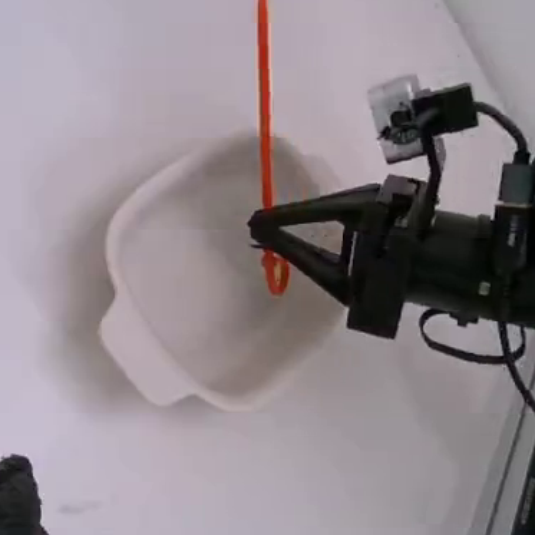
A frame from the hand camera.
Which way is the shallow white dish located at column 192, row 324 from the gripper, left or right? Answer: left
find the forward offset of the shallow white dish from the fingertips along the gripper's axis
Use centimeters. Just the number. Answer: 23.9
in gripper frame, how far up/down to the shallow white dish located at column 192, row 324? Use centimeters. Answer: down by 11.0
